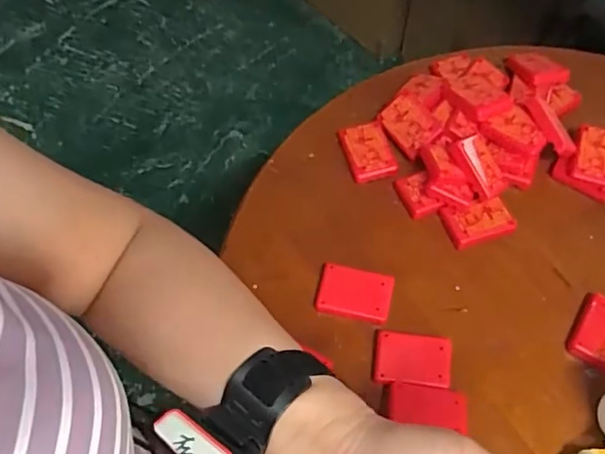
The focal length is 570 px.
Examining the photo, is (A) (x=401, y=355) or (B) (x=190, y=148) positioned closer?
(A) (x=401, y=355)

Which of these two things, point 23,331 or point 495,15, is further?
point 495,15

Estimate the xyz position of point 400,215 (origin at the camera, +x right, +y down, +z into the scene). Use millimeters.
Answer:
(121, -13, 695)

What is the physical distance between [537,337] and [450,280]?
11.5 centimetres

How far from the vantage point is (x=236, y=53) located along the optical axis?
194.6 cm

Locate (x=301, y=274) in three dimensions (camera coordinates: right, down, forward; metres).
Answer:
(0.000, 0.054, 0.636)

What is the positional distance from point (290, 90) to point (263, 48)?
0.197 m

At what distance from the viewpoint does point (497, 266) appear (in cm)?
65.4

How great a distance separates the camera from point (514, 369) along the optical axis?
1.933ft

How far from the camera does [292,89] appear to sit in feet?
6.042

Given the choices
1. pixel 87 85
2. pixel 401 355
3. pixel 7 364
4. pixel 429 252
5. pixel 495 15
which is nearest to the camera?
pixel 7 364

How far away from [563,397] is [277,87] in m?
1.461

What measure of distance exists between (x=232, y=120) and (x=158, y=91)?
25.5 cm

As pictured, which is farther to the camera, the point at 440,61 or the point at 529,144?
the point at 440,61

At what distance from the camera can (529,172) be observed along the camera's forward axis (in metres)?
0.707

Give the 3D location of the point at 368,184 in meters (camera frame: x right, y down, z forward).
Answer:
(0.084, -0.051, 0.715)

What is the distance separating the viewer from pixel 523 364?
0.593 meters

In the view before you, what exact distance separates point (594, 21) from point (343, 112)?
3.009 feet

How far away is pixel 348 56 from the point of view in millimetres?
1907

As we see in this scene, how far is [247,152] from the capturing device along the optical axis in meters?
1.709

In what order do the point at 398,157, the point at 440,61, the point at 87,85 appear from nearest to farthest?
the point at 398,157 < the point at 440,61 < the point at 87,85

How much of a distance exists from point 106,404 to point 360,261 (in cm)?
43.8

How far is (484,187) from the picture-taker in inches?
26.53
